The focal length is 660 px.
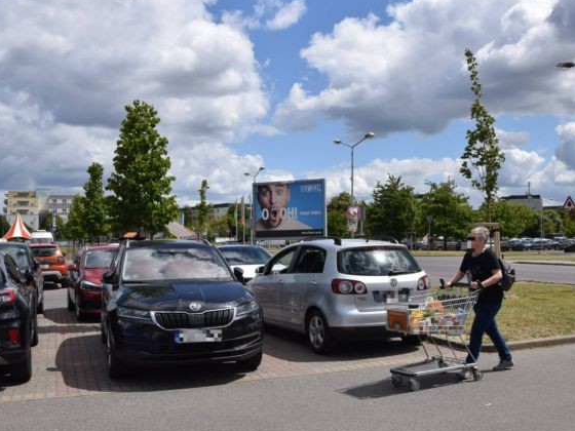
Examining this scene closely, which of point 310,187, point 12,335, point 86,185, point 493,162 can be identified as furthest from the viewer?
point 86,185

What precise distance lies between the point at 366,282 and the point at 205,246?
2.45 metres

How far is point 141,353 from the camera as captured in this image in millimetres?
7249

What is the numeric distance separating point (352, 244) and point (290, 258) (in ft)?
8.25

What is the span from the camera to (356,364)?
8.56 metres

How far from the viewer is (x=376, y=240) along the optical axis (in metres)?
9.65

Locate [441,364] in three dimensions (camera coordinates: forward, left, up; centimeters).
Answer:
(740, -175, -170)

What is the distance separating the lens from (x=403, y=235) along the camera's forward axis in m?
73.8

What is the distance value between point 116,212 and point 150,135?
4.83m

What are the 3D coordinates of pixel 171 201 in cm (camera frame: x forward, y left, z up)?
(3817, 664, 79)

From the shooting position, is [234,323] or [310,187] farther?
[310,187]

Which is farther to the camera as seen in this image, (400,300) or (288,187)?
(288,187)

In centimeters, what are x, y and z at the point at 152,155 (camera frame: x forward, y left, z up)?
(3791, 768, 341)

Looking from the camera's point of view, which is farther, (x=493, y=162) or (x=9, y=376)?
(x=493, y=162)

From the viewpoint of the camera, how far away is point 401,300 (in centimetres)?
861

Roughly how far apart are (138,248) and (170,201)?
2909 centimetres

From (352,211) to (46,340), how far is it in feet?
82.8

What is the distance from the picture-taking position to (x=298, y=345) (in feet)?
33.4

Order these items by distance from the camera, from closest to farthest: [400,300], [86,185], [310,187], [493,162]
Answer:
[400,300] < [493,162] < [310,187] < [86,185]

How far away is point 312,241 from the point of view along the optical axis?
999cm

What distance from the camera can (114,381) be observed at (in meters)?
7.76

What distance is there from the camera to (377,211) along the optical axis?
71960 mm

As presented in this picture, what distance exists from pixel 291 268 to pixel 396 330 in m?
3.23
